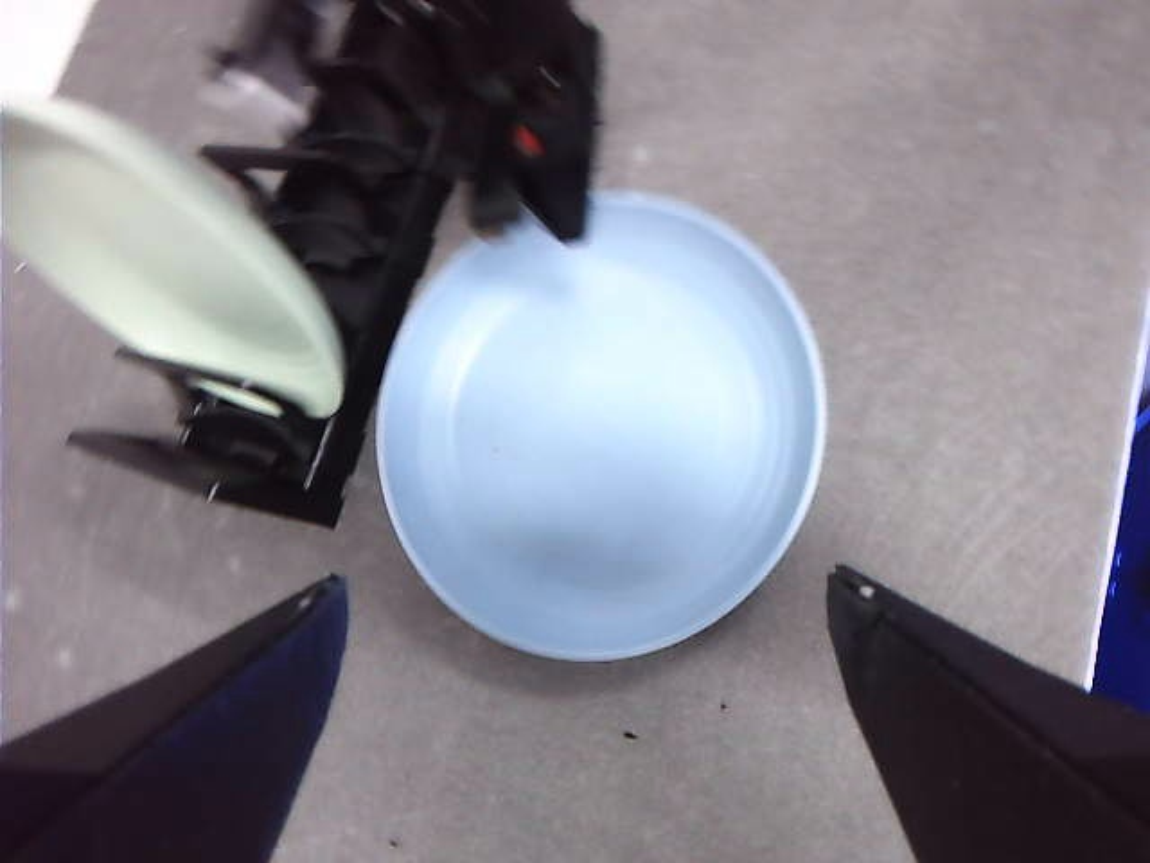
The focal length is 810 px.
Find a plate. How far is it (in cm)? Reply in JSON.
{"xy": [601, 432], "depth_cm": 37.2}
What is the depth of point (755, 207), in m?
0.372
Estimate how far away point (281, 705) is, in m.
0.107
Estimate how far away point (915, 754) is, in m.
0.105
